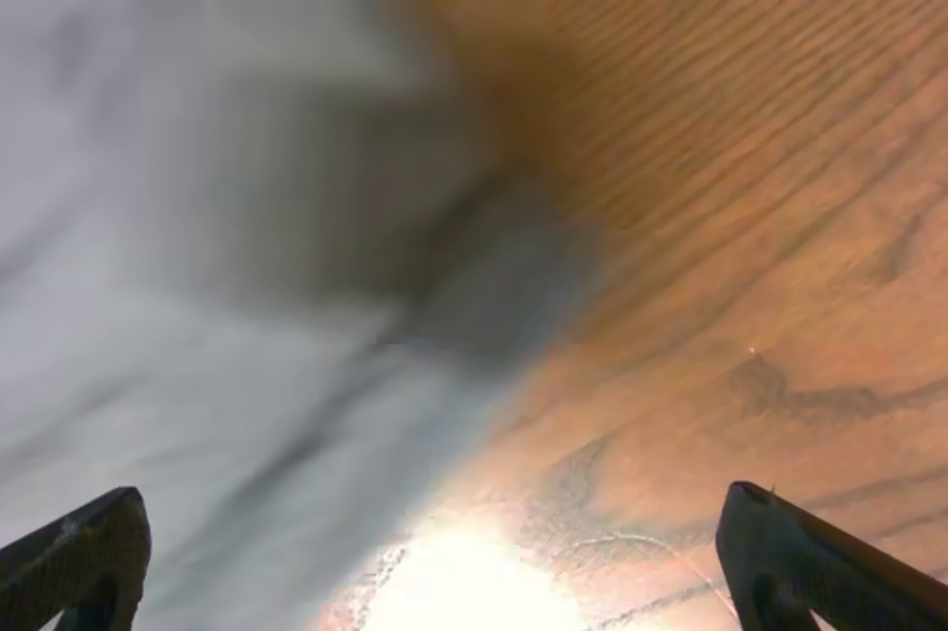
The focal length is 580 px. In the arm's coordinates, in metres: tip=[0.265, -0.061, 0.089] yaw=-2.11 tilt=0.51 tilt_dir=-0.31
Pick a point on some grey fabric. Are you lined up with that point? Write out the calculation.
Grey fabric: pixel (221, 276)
Going straight down, the gripper lands at: (466, 444)
Gap right in the image ≈ -0.088 m
Gap up in the image ≈ 0.057 m
Image right, in the arm's axes = (cos(yaw), sin(yaw)) = (cos(-2.11), sin(-2.11)) = (-0.513, -0.858)
Image up, in the arm's axes = (-sin(yaw), cos(yaw)) = (0.858, -0.513)
Move = gap right × image right + gap up × image up = -0.088 × (-0.513, -0.858) + 0.057 × (0.858, -0.513) = (0.094, 0.046) m
Goal = tip + move = (0.265, -0.061) + (0.094, 0.046) = (0.359, -0.015) m
Length of the move = √(0.094² + 0.046²) = 0.105 m
Lined up (within 0.02 m)? 0.105 ≥ 0.02, so no
